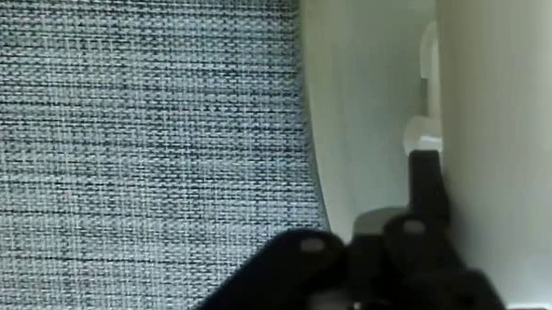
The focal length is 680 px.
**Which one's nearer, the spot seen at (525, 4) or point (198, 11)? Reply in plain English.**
The spot seen at (525, 4) is closer to the camera.

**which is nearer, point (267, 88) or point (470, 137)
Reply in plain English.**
I'd say point (470, 137).

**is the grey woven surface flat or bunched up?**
flat

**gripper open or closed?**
can't tell for sure, it's dark and partly cut off

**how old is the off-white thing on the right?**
can't tell from a photo

